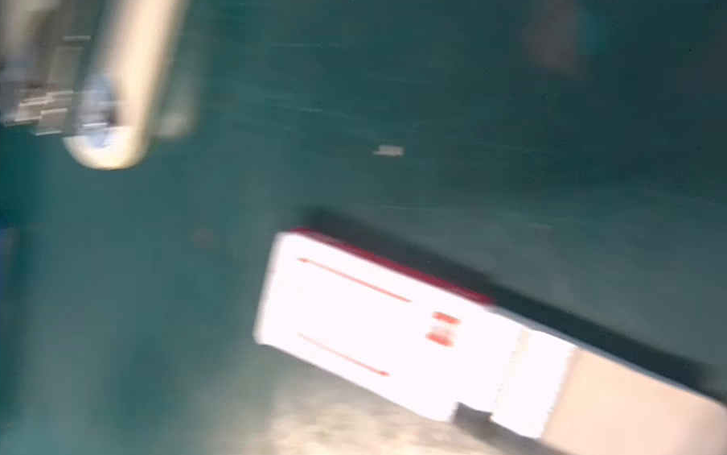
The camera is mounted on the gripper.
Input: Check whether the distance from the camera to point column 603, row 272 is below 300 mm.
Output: Yes
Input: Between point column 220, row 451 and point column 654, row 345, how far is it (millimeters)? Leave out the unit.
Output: 163
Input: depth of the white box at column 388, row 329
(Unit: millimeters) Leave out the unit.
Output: 174
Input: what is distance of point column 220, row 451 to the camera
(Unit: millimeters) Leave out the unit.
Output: 218
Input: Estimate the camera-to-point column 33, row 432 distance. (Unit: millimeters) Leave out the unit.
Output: 260
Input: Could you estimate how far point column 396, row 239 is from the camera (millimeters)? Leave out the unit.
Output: 182
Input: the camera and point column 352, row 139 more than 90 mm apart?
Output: Yes
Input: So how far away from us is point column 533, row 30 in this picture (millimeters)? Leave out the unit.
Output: 163
